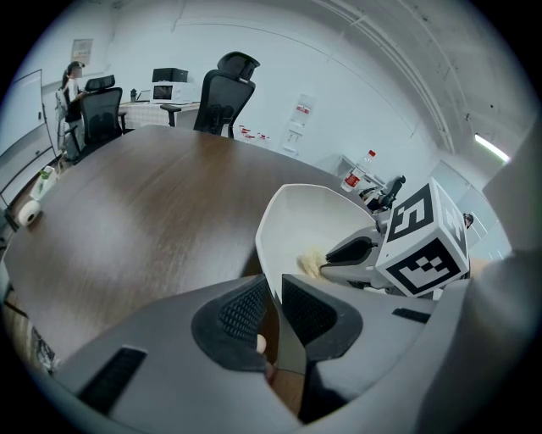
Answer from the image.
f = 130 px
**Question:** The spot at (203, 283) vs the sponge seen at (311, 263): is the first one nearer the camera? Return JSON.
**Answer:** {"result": true}

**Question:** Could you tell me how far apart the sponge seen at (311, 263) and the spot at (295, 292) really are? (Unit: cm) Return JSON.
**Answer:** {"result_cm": 13.5}

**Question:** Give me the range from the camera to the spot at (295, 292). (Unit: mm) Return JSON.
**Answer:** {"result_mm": 91}

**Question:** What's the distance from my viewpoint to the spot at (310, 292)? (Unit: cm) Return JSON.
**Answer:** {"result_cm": 7.8}

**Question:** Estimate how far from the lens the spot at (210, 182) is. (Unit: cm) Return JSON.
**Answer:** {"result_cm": 29.1}

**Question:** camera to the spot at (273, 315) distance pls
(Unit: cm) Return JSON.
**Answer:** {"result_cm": 15.3}

